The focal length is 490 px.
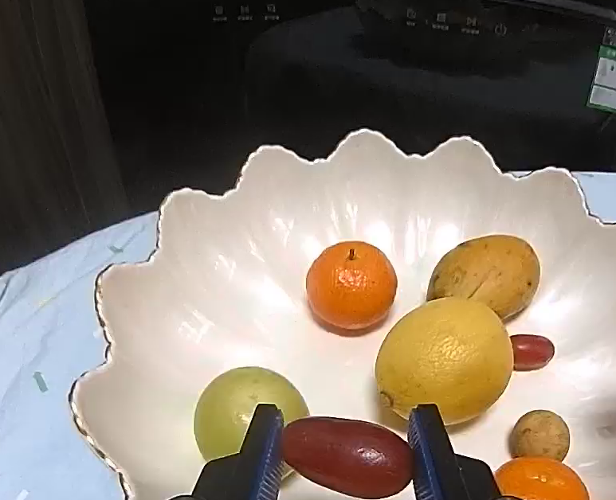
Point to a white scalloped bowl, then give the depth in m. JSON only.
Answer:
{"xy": [224, 262], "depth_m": 0.254}

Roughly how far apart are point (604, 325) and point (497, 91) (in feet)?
0.929

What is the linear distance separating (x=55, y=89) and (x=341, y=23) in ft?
1.134

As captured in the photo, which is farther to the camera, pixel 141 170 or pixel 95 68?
pixel 141 170

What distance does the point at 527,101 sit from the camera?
1.410 feet

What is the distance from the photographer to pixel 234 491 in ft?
0.272

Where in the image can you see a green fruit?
[243,408]

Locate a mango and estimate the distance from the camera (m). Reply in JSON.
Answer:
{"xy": [483, 271], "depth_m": 0.241}

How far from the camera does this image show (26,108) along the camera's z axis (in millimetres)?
476

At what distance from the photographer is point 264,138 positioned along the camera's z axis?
53.7 centimetres

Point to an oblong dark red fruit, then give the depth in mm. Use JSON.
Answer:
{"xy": [347, 456], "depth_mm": 105}

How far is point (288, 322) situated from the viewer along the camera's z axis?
0.847 ft

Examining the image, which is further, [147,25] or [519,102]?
[147,25]

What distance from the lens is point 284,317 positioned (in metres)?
0.260

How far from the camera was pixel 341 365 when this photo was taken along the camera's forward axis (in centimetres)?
24.1

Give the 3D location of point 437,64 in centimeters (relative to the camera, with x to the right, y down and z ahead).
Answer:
(12.0, -18.0, 43.5)

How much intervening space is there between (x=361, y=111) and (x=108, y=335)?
374mm

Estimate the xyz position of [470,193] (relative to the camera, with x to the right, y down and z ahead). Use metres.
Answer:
(0.099, -0.036, 0.287)

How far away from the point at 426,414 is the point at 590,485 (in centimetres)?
13.3

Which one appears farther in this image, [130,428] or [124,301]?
[124,301]

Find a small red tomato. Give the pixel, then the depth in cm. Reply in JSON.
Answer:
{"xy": [530, 350], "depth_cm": 22.6}

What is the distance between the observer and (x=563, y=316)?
249mm

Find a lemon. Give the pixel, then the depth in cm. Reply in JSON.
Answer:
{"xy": [444, 359], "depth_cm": 18.4}
